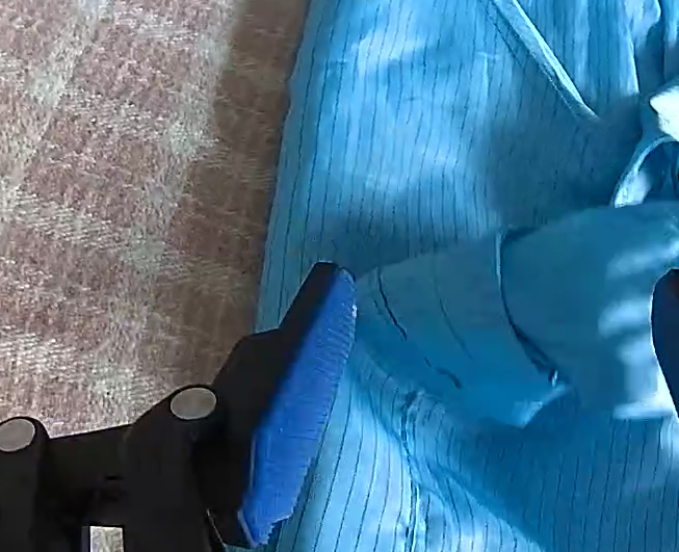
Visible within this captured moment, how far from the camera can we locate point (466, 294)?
0.17 metres

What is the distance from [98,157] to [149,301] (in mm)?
47

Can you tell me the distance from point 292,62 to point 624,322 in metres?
0.15

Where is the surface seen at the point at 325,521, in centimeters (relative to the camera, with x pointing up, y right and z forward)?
(-6.6, -0.7, 16.4)

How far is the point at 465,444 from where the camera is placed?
0.21 metres

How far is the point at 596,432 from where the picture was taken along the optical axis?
20.0 cm

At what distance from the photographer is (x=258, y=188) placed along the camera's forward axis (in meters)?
0.21

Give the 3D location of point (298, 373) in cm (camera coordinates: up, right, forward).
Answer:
(-1.5, -0.7, 9.9)

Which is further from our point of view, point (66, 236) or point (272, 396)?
point (66, 236)

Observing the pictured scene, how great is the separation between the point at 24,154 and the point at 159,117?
0.05 metres

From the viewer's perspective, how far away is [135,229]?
0.623 ft

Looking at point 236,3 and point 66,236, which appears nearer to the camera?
point 66,236

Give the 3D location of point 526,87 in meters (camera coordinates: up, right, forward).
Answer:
(0.078, 0.078, 0.251)

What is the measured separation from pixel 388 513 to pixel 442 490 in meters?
0.03

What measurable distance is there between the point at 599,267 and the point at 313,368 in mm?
94

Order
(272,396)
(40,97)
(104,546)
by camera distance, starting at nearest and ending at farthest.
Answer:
(272,396), (104,546), (40,97)

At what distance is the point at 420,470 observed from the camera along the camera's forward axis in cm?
19.1

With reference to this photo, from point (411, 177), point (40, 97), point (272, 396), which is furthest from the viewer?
point (411, 177)

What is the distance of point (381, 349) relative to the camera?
0.19 m

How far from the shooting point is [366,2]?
0.733ft

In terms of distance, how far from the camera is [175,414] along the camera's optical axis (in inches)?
3.37

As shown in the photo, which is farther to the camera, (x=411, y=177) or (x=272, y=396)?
(x=411, y=177)

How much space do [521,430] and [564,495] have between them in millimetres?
28
